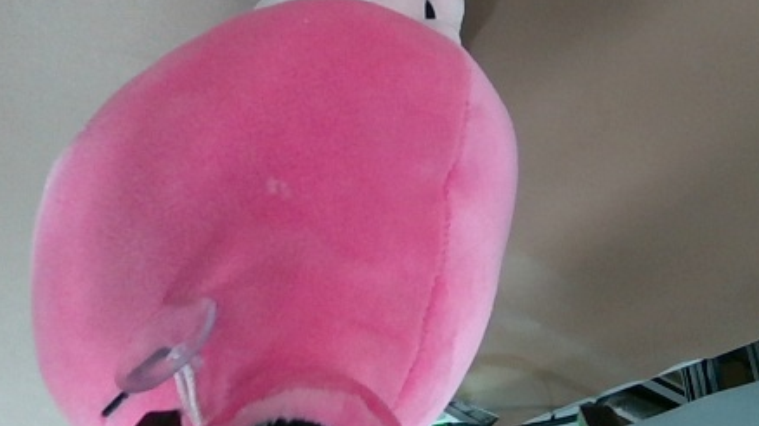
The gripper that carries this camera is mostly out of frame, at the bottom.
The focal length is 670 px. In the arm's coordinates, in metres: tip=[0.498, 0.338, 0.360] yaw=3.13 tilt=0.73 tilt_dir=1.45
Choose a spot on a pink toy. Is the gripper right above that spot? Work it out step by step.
Pink toy: pixel (285, 227)
Spot straight below the gripper: (386, 389)
Error right in the image ~ -0.028 m
Error up in the image ~ 0.024 m
Image right, in the arm's axes = (cos(yaw), sin(yaw)) = (cos(3.13), sin(3.13)) = (-1.000, 0.012)
Image up, in the arm's axes = (-sin(yaw), cos(yaw)) = (-0.012, -1.000)
Move = error right * image right + error up * image up = -0.028 * (-1.000, 0.012) + 0.024 * (-0.012, -1.000) = (0.028, -0.024) m
Target = tip + move = (0.498, 0.338) + (0.028, -0.024) = (0.526, 0.314) m
Distance to move = sqrt(0.028**2 + (-0.024)**2) = 0.037 m
Lined up (within 0.02 m)? 0.037 >= 0.02, so no
